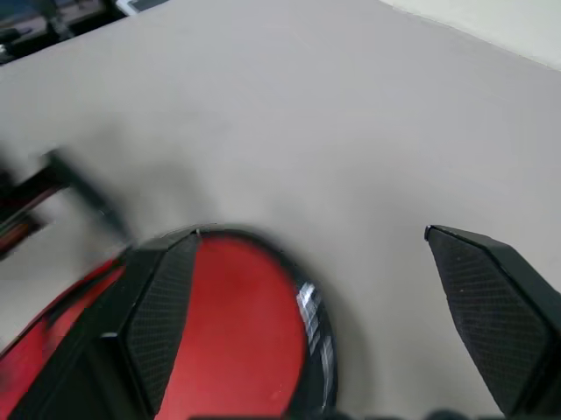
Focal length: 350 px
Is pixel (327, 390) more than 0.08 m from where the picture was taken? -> yes
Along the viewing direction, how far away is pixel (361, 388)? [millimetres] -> 175 mm
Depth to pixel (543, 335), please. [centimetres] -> 6 cm
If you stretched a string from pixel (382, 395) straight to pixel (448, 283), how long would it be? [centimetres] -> 11 cm
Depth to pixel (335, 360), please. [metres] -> 0.18 m
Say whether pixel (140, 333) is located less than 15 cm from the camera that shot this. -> yes
